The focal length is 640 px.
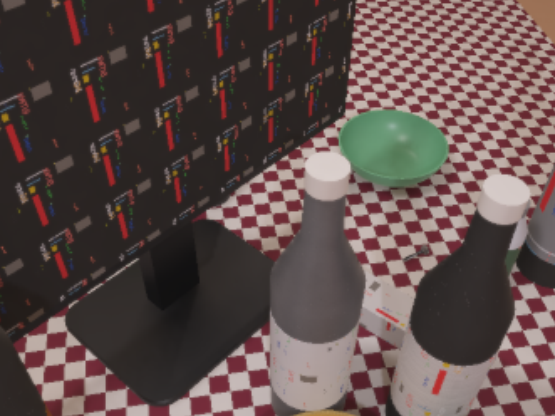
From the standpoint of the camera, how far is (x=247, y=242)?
76.9 cm

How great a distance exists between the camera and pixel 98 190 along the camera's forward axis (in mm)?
520

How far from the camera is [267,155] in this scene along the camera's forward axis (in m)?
0.681

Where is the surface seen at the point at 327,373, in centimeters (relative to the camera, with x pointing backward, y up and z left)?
(-53.1, -14.1, -4.3)

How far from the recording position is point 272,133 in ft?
2.192

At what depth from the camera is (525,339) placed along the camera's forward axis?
679mm

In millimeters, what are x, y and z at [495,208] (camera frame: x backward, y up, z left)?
(-401, -1, -139)

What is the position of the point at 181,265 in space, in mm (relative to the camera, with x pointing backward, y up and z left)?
(-679, -62, 101)

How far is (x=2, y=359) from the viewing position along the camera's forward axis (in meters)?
0.383

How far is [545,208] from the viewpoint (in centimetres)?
68.1

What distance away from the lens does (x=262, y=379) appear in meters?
0.642

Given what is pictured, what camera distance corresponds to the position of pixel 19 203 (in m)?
0.468
